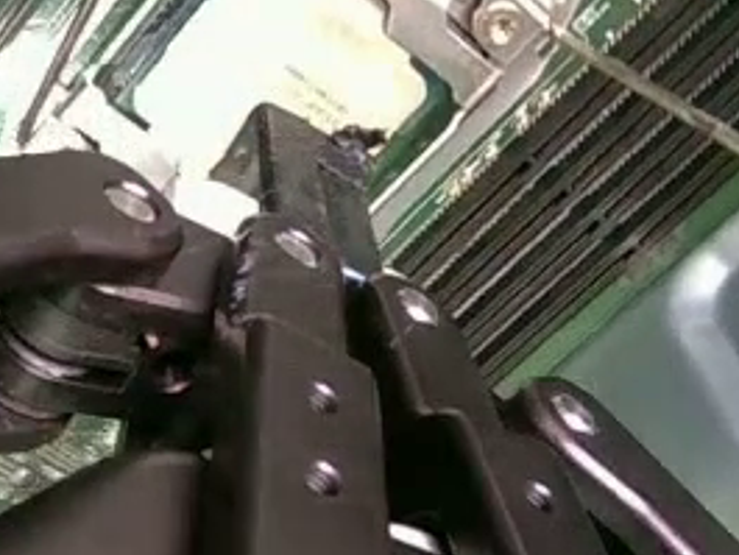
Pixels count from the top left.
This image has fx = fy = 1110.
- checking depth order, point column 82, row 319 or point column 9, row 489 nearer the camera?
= point column 82, row 319
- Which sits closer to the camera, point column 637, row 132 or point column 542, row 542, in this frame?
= point column 542, row 542
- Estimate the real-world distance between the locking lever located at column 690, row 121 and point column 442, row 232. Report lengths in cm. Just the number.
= 5.1
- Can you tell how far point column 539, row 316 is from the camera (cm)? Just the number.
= 24.0
